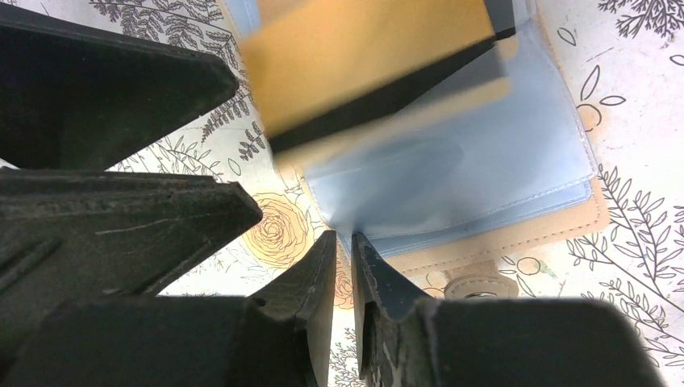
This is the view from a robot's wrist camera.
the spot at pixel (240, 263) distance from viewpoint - 0.18 meters
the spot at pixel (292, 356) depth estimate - 0.05 meters
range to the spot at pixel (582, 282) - 0.13 meters
